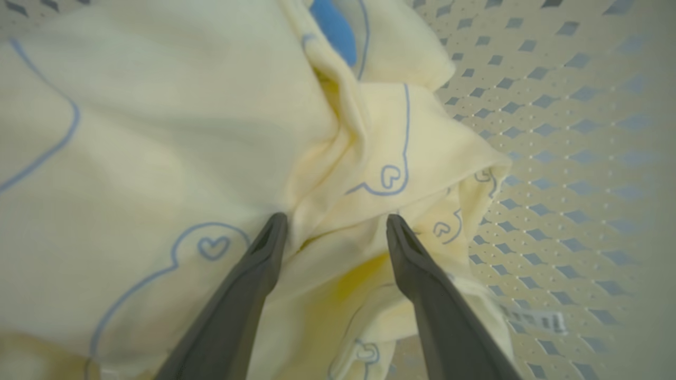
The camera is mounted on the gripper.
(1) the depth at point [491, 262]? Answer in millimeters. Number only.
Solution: 211
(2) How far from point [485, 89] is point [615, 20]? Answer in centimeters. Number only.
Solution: 7.2
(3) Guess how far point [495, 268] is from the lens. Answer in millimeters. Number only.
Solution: 213
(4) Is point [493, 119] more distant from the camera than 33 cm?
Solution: No
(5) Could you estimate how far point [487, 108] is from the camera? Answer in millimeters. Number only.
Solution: 187
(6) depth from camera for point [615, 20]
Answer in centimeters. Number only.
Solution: 12.3
